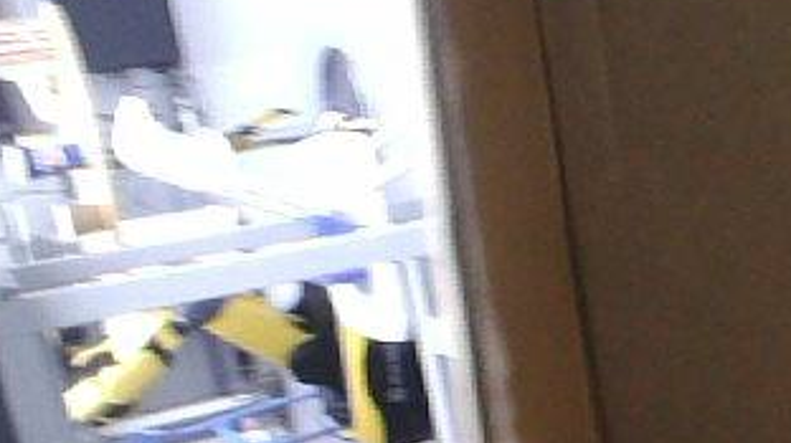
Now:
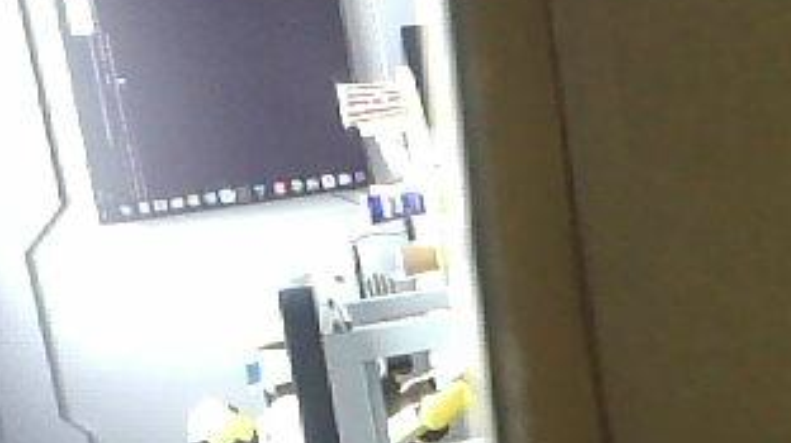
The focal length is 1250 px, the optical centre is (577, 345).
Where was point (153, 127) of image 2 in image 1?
out of view
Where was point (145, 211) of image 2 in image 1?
out of view
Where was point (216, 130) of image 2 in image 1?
out of view
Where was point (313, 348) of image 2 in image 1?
out of view
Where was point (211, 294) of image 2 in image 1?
out of view
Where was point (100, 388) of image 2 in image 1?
out of view
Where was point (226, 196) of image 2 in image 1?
out of view
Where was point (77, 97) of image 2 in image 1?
out of view
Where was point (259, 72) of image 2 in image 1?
out of view
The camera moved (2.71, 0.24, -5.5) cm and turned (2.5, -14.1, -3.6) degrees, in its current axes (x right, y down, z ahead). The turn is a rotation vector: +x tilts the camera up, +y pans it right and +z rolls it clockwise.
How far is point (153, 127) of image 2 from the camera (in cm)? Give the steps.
Match in image 1: out of view, so can't triangulate
Depth ≈ 428.6 cm
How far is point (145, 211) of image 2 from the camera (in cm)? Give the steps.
Match in image 1: out of view, so can't triangulate
Depth ≈ 430.7 cm
